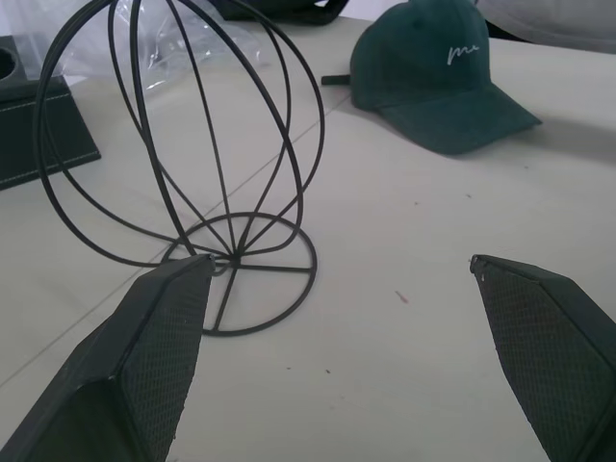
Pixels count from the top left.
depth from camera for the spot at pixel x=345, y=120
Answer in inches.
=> About 17.6 in from the camera.
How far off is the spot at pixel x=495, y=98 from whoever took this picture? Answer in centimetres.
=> Its depth is about 40.8 cm.
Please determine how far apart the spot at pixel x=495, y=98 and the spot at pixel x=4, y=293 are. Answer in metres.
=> approx 0.488 m
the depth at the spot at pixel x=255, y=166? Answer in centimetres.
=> Estimated at 38.3 cm.
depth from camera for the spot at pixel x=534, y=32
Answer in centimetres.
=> The depth is 66.2 cm.
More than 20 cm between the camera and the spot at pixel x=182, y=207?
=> yes
